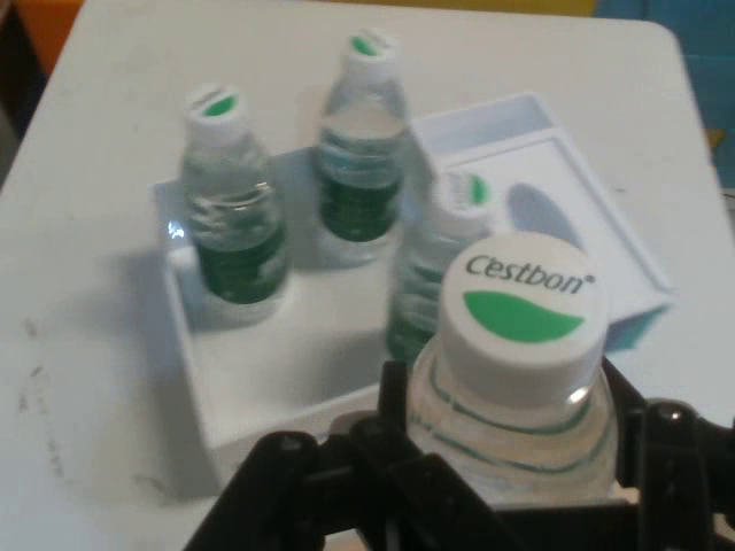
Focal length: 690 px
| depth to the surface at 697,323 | 20.0 inches |
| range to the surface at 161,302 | 20.6 inches |
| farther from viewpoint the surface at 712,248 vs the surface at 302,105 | the surface at 302,105 |
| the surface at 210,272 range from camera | 18.1 inches |
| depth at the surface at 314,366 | 18.9 inches |
